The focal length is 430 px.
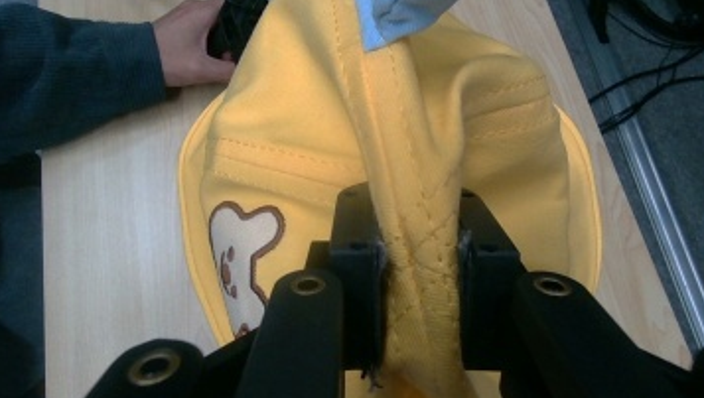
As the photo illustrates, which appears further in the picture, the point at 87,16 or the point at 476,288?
the point at 87,16

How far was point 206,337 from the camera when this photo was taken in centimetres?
38.5

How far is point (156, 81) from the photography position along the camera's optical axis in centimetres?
41.0

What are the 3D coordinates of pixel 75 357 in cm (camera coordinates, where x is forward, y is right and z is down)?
(36.8, -23.5, 13.5)

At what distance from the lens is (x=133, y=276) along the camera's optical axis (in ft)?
1.289

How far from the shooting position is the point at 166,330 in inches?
15.10

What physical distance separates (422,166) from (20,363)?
1.547 ft

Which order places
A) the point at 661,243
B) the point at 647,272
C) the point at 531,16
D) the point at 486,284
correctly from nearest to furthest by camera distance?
the point at 486,284
the point at 647,272
the point at 531,16
the point at 661,243

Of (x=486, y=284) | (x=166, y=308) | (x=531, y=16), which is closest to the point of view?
(x=486, y=284)

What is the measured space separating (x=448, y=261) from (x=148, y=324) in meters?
0.372

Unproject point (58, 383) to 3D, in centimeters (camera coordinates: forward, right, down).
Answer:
(36.1, -24.5, 15.4)

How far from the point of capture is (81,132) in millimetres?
418

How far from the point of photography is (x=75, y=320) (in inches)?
14.83

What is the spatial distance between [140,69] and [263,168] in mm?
335

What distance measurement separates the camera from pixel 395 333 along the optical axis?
8.7 centimetres

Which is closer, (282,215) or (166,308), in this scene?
(282,215)

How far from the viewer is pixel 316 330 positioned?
6.2 centimetres

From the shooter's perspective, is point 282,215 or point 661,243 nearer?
point 282,215

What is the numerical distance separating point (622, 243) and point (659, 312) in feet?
0.263

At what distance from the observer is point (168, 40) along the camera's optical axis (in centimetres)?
40.4

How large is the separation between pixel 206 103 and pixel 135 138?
3.06 inches

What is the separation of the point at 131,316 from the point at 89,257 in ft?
0.221

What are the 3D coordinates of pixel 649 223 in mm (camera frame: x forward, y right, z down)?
(1173, 835, 69)
